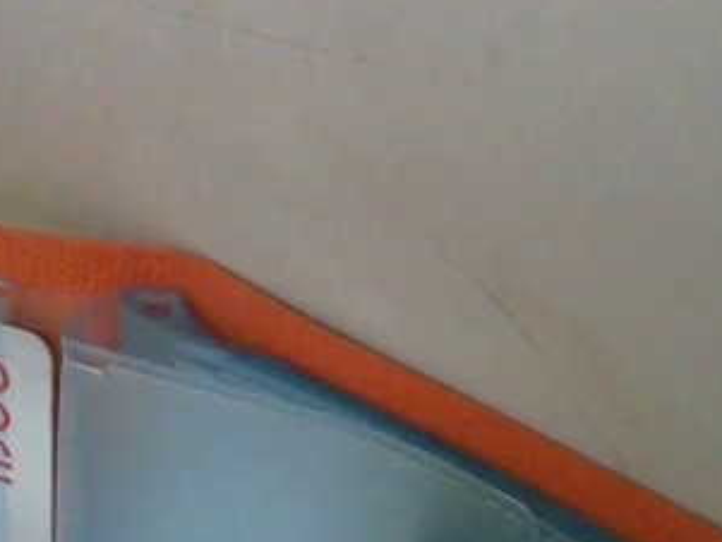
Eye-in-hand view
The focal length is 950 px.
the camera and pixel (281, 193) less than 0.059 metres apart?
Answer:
no
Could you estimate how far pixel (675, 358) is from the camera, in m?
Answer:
Roughly 0.08 metres from the viewpoint.
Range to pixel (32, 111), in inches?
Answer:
Its depth is about 5 inches.
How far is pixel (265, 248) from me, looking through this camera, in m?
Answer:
The camera is 0.10 metres from pixel (265, 248).
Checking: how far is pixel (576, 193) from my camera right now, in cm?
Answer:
I'd estimate 8 centimetres.
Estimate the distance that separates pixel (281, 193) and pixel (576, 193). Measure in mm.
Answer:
Approximately 33 millimetres.
